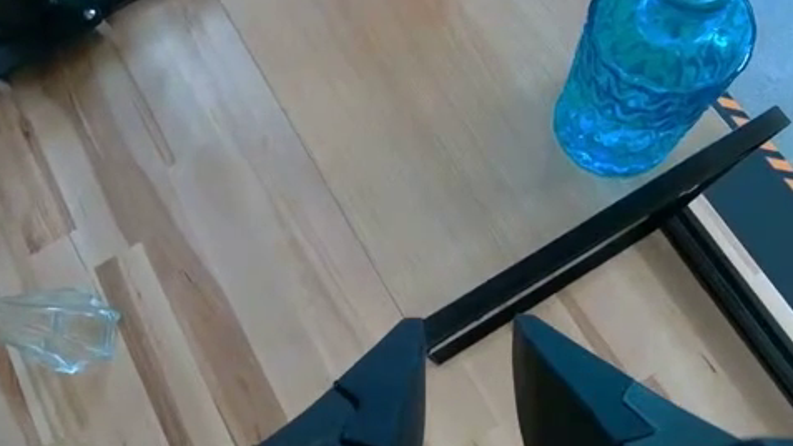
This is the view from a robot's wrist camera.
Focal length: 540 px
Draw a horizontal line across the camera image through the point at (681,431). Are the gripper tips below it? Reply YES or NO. NO
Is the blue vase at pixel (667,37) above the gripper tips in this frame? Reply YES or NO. YES
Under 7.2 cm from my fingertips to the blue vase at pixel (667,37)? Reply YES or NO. NO
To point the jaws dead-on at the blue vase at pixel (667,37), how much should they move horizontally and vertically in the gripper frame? right: 7.8 cm; up: 5.9 cm
